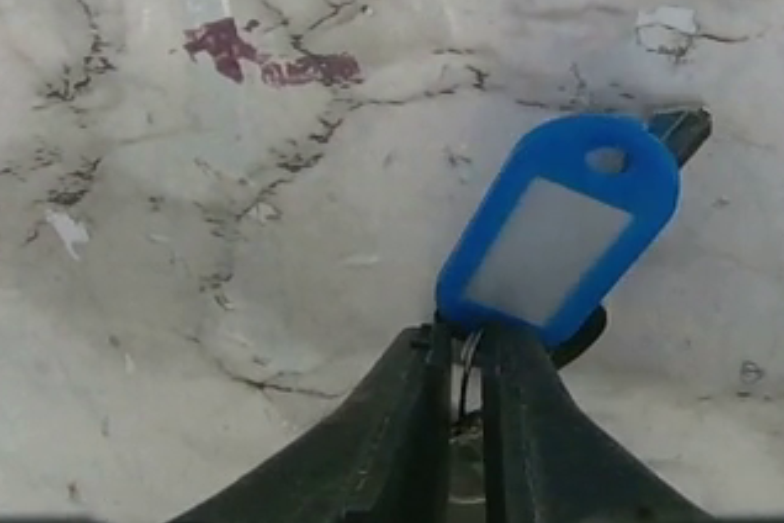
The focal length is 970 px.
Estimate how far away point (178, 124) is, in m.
0.143
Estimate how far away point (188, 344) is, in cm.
16.6
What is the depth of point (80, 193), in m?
0.153
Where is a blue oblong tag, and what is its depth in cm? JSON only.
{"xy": [585, 191], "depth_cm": 12.5}
